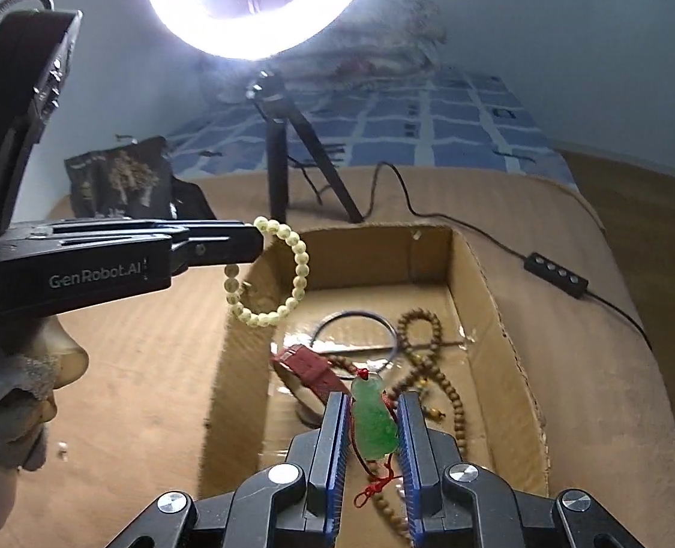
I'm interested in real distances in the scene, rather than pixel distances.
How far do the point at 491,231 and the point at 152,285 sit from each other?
0.372 metres

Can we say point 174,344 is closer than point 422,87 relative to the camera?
Yes

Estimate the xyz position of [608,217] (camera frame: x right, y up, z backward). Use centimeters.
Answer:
(88.3, 21.1, -97.3)

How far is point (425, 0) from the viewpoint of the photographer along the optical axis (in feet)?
2.754

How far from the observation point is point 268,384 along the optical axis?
0.881ft

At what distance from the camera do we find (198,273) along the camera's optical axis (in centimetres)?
39.8

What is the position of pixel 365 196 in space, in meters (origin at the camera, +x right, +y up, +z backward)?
(0.035, 0.103, -0.481)

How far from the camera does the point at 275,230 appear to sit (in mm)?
186

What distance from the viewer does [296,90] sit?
1049 mm

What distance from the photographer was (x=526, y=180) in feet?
1.594

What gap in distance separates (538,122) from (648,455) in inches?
61.24

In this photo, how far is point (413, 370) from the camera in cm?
25.7

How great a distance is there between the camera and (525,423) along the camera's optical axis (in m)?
0.169

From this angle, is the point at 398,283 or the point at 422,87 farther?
the point at 422,87

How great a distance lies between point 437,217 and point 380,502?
12.85 inches

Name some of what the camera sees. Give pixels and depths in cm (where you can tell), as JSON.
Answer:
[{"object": "jade pendant", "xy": [375, 419], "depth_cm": 11.7}, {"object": "cardboard box", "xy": [477, 281], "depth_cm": 25.6}, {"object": "pale bead bracelet", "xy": [285, 275]}, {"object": "wooden beads", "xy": [435, 365], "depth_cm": 25.5}, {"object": "dangling red cord", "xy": [378, 485]}]

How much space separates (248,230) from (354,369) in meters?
0.142

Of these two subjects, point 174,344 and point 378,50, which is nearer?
point 174,344
